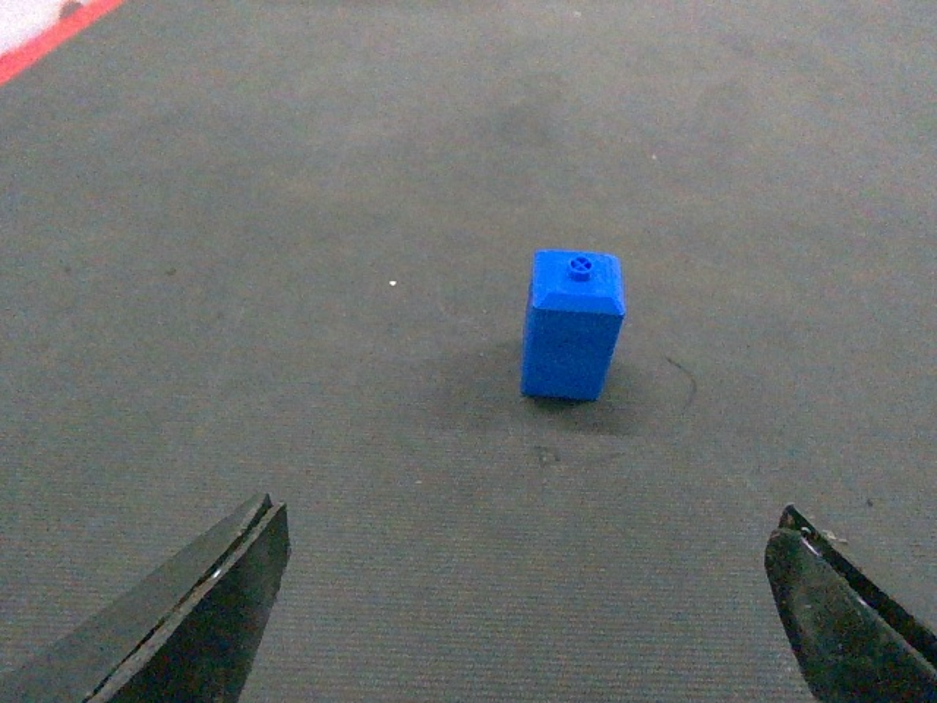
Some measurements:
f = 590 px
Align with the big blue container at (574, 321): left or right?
Right.

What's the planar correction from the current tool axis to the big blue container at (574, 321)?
1.5 inches right / 2.2 inches down.

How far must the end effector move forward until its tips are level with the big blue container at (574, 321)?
7.1 inches.

